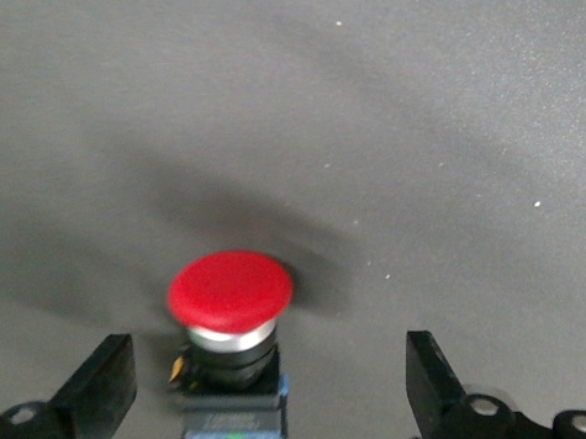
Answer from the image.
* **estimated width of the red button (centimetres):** 4
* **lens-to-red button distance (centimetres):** 15
